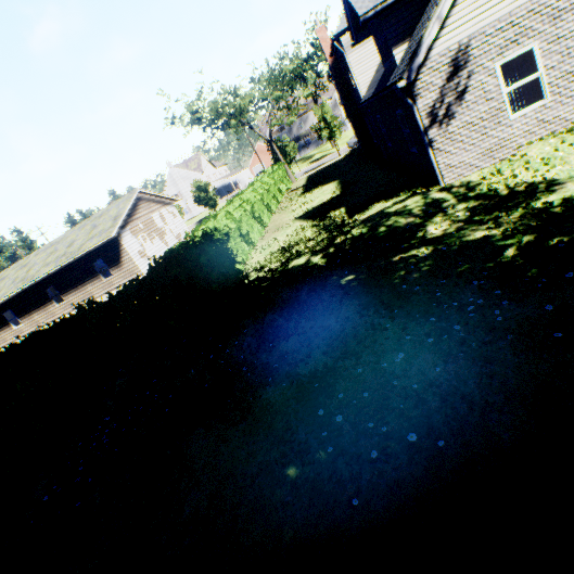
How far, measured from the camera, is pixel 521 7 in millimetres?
9060

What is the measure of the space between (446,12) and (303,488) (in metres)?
11.2

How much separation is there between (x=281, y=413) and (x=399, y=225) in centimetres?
626

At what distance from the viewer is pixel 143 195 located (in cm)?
2818

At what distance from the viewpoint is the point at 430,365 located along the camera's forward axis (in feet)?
16.2

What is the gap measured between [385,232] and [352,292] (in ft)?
8.40

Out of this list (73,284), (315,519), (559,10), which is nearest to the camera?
(315,519)

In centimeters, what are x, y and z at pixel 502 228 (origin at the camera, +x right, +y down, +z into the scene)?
(438, -120, 727)

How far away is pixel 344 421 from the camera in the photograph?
15.7 feet

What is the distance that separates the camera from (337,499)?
12.6 feet

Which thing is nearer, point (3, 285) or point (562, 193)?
point (562, 193)

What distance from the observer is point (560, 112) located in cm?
996

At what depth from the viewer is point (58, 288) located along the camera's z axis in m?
25.3

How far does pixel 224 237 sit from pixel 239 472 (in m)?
10.3

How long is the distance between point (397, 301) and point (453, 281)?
101 cm

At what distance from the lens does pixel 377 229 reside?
1005 cm

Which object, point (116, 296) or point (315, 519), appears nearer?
point (315, 519)

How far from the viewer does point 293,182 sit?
3916 centimetres

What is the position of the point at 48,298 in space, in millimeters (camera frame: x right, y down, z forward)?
(-18377, 909, 25833)

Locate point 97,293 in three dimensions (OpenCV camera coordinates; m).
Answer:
(-14.18, 0.47, 25.23)

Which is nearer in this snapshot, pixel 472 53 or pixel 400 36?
pixel 472 53

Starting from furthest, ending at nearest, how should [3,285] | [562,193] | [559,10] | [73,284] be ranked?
[3,285] → [73,284] → [559,10] → [562,193]

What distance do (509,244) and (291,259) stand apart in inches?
268
